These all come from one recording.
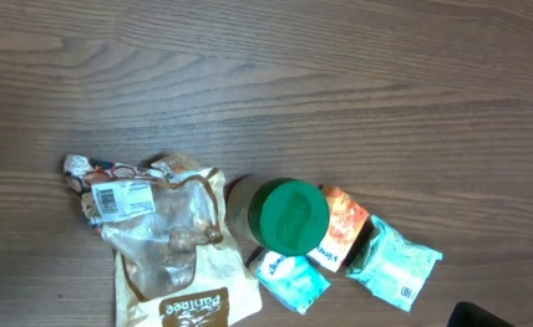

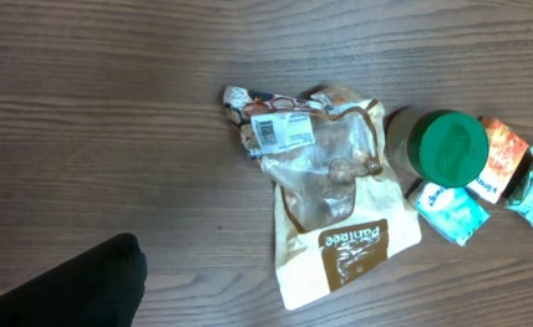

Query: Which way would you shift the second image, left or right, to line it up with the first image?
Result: left
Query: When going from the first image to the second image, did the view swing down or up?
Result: down
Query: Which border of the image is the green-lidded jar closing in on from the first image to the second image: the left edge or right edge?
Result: right edge
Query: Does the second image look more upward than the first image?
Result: no
